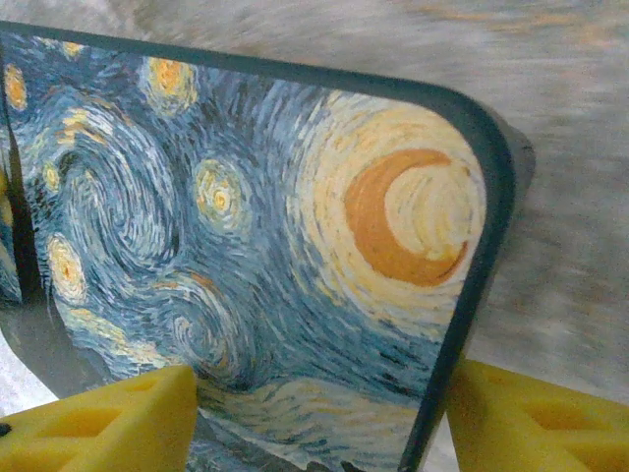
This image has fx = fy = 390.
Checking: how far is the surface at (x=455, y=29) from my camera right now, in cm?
I'd say 11.4 cm.
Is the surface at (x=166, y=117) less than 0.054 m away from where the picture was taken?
no
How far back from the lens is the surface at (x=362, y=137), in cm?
6.1 cm or so.
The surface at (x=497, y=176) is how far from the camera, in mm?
Looks like 52 mm.
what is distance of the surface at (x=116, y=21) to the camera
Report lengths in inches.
That's 7.8 in.
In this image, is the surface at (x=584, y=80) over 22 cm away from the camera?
no
